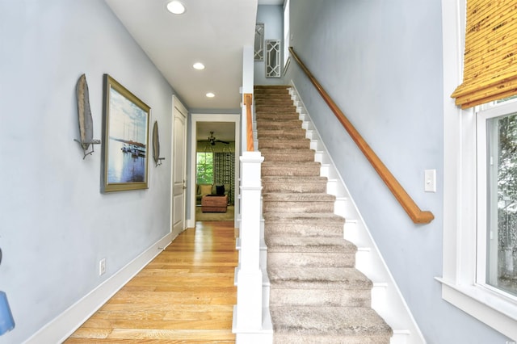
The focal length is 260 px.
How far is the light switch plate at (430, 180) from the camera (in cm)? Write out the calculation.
Opposite edges: (430, 169), (430, 192)
Physical size ≈ 12.7 cm
Apparent size = 192 - 169 = 23 px
Distance from the camera = focal length * physical size / apparent size = 260 * 12.7 / 23 = 143.6 cm
